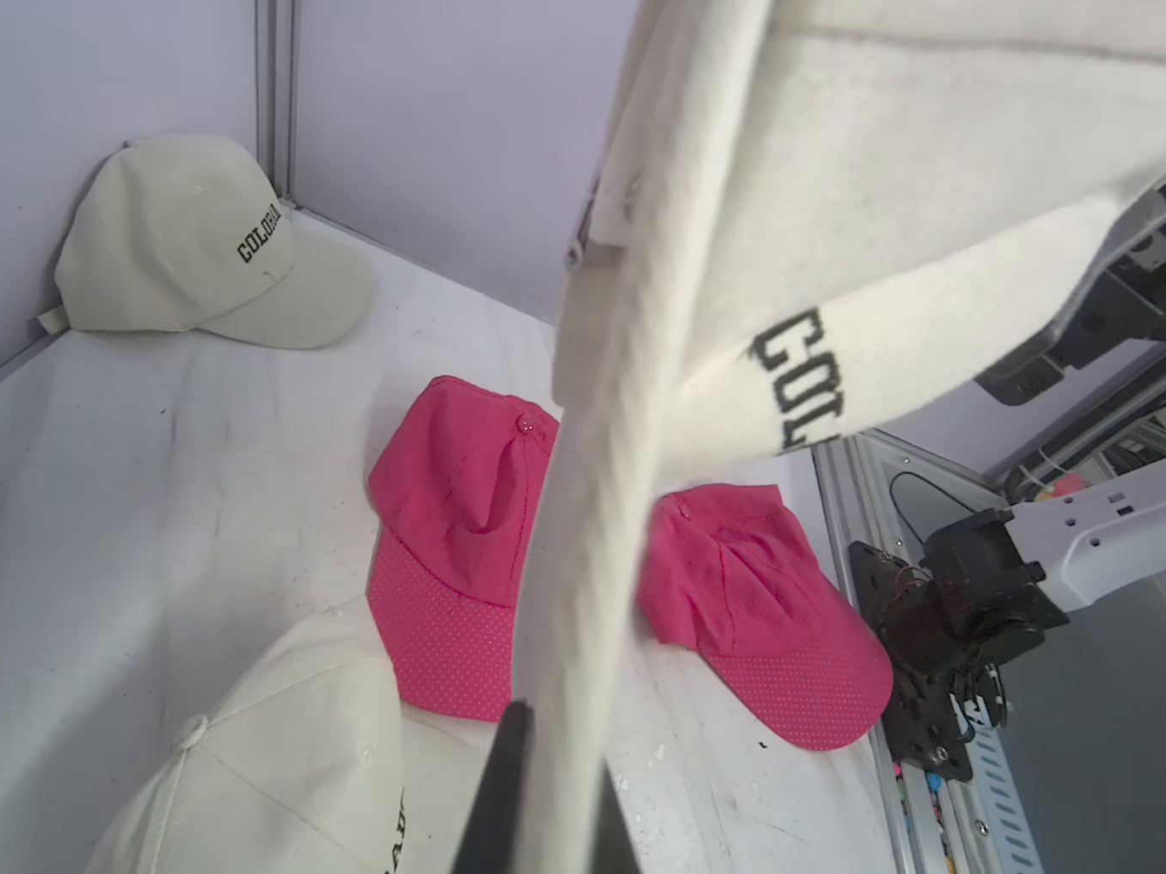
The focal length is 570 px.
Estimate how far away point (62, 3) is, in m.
0.381
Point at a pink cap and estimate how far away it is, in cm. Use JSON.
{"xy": [456, 475], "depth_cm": 43.0}
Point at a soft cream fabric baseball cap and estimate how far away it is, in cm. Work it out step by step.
Location: (184, 248)
Edge pixels: (209, 330), (227, 139)
Size in pixels = sqrt((227 - 209)^2 + (330 - 139)^2) = 192 px
Actual size: about 16.0 cm
Depth = focal length * actual size / size in pixels = 570 * 16.0 / 192 = 47.5 cm
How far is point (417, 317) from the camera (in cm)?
60.9
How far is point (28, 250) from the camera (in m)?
0.427
